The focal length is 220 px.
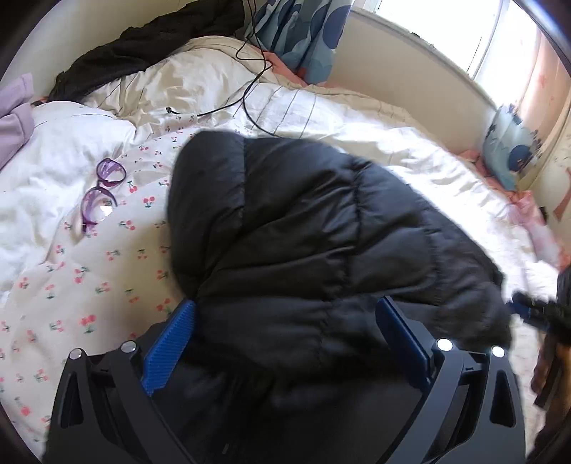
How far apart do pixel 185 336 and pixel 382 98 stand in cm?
101.5

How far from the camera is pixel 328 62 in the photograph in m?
0.579

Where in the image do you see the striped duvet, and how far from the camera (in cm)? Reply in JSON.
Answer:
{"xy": [321, 113], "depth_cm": 48.6}

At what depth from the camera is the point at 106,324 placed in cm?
12.6

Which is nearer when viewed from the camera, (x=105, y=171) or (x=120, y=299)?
(x=120, y=299)

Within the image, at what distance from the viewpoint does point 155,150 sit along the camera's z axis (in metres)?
0.277

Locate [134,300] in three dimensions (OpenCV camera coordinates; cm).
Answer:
(-13.1, 5.3, 15.1)

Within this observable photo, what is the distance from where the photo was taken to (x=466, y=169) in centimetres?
59.5

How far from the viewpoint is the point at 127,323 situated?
137 mm

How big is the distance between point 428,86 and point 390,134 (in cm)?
51.6

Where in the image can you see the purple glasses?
(101, 192)

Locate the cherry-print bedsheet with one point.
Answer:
(89, 278)

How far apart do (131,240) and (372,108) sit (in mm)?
794

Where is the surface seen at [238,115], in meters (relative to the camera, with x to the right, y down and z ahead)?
(-0.104, -0.273, 0.423)

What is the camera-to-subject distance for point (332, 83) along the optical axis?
707 millimetres

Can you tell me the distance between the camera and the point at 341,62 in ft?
2.088

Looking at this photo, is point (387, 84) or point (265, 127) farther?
point (387, 84)

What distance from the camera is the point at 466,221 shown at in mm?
426

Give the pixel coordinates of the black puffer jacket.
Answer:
[321,232]

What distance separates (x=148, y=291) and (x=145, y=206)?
106mm

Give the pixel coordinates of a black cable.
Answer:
(246,91)

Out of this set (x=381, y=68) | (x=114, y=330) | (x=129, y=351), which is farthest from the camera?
(x=381, y=68)
